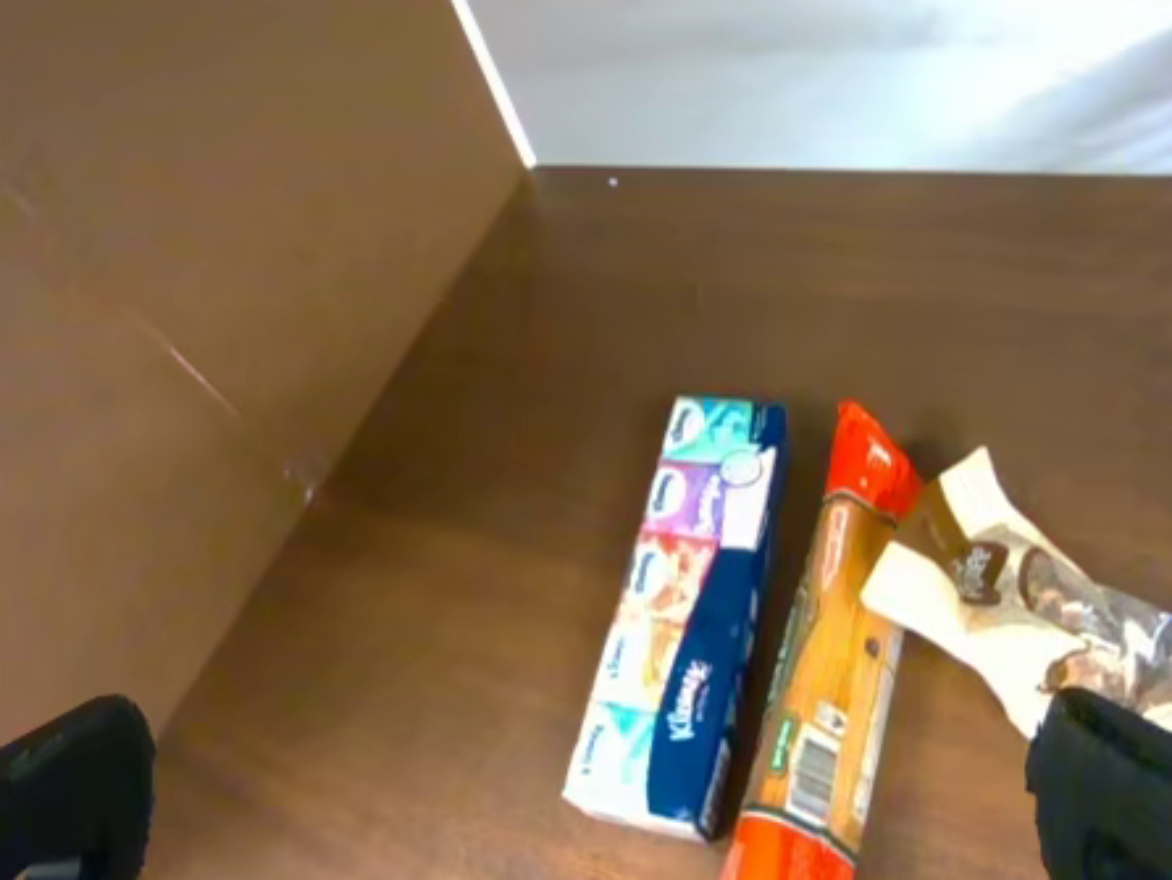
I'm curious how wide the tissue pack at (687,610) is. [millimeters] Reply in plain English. That'd be about 80mm.
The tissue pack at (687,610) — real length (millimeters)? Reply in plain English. Around 266mm, longest side.
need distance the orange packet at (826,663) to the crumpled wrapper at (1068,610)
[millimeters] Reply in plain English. Looks like 127mm.
